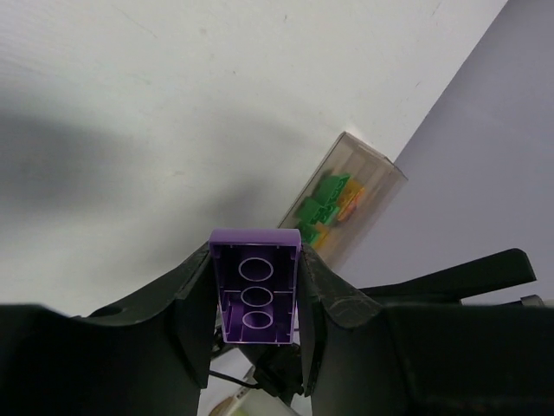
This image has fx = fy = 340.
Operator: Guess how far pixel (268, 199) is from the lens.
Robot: It's 39.2 cm away.
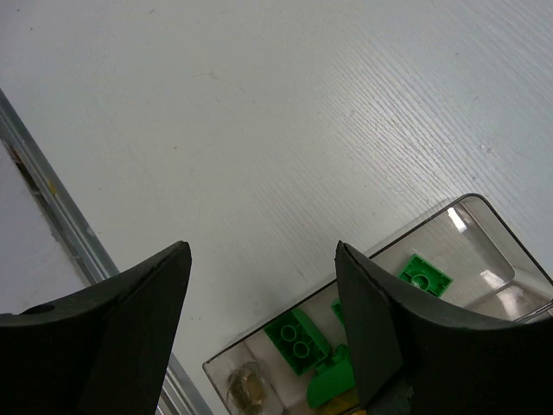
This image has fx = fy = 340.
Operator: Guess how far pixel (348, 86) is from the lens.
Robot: It's 28.5 cm away.
